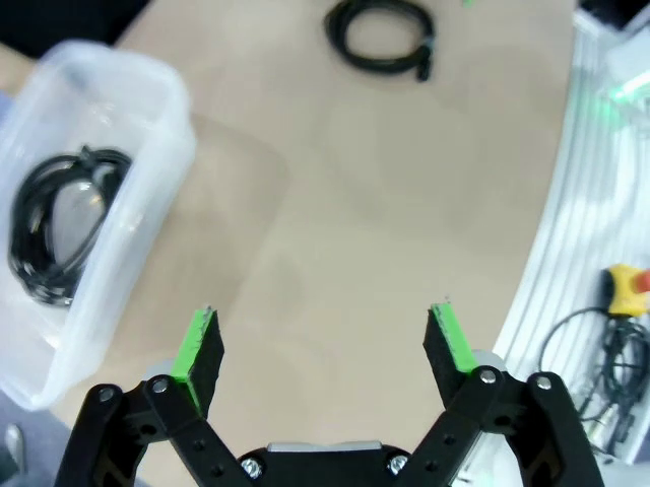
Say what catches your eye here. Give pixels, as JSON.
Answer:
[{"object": "clear plastic bin", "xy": [151, 111]}]

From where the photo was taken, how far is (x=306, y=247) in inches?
14.45

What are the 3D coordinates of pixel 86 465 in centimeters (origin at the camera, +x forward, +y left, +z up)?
(6.6, 5.9, -5.3)

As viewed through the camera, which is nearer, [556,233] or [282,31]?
[282,31]

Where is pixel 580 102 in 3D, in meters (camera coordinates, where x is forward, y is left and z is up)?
(0.554, -0.500, 0.286)

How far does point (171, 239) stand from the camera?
1.207 ft

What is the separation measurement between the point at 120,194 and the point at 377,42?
343 mm

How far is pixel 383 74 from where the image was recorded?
1.294 feet

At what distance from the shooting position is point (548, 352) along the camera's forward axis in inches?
19.32

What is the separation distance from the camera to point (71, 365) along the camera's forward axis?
26.3 cm

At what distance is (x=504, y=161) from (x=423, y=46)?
0.168m

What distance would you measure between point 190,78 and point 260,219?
0.205 metres

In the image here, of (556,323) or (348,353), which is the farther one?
(556,323)

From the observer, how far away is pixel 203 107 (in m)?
0.390

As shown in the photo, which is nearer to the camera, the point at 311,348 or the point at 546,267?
the point at 311,348

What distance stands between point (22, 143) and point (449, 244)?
485 millimetres

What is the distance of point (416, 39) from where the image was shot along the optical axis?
404 millimetres

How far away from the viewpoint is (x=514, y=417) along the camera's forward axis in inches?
3.67
